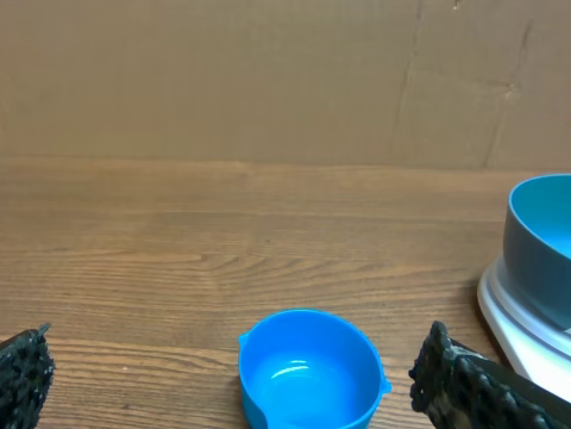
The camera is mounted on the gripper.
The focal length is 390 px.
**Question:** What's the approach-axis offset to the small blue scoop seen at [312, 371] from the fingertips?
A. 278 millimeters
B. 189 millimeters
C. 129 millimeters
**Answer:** C. 129 millimeters

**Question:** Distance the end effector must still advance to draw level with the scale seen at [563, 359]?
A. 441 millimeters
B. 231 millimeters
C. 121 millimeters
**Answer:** C. 121 millimeters

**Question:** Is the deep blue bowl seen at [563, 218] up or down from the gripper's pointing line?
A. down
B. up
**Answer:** A. down

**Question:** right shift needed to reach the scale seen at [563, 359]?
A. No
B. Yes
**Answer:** B. Yes

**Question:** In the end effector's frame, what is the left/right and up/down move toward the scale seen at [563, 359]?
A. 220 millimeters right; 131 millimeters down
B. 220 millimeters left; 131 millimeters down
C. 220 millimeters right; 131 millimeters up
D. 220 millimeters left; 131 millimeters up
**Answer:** A. 220 millimeters right; 131 millimeters down

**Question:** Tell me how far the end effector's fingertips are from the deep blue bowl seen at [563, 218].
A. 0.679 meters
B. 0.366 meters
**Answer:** B. 0.366 meters

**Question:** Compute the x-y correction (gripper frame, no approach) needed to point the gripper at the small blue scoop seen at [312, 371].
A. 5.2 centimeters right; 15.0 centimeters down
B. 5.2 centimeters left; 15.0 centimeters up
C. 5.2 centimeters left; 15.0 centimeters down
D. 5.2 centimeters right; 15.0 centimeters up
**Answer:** A. 5.2 centimeters right; 15.0 centimeters down

